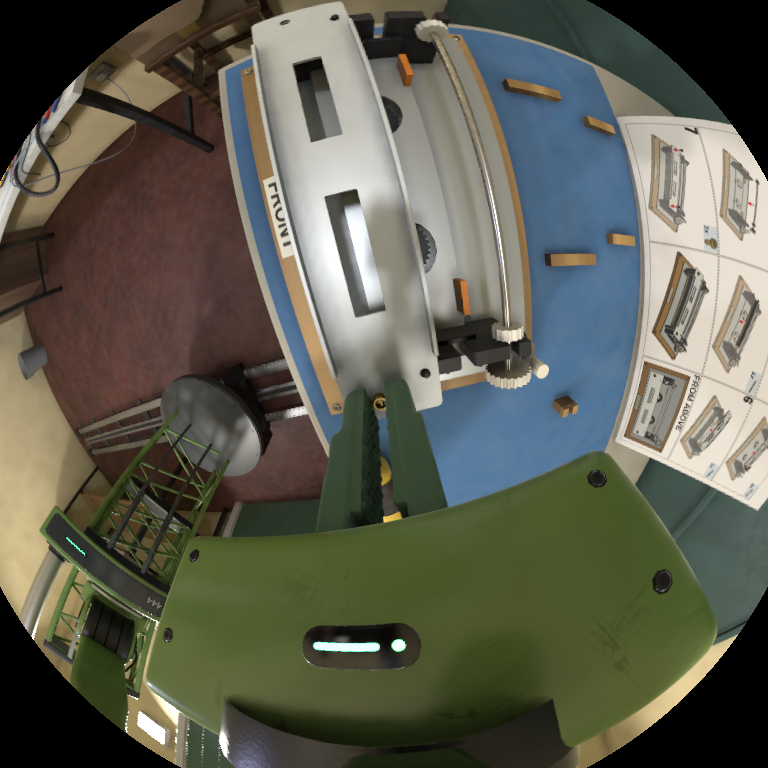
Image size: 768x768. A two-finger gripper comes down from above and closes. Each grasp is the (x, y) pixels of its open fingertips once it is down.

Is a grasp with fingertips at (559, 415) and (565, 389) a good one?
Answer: Yes

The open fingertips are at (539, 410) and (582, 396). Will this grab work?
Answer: Yes

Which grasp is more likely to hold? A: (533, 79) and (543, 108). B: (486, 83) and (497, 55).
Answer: A

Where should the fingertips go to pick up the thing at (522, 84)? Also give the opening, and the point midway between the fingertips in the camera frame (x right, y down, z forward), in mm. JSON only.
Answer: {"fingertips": [[526, 78], [536, 105]], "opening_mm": 32, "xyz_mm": [122, -242, 90]}

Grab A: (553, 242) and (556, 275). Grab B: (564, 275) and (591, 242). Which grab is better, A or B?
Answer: A

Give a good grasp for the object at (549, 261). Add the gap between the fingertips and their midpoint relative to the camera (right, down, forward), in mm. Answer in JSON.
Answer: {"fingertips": [[568, 240], [570, 277]], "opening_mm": 32, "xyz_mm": [156, -106, 164]}

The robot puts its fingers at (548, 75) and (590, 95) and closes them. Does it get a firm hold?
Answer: No

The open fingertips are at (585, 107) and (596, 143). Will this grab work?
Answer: Yes

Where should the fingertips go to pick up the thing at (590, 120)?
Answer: [[592, 113], [601, 141]]

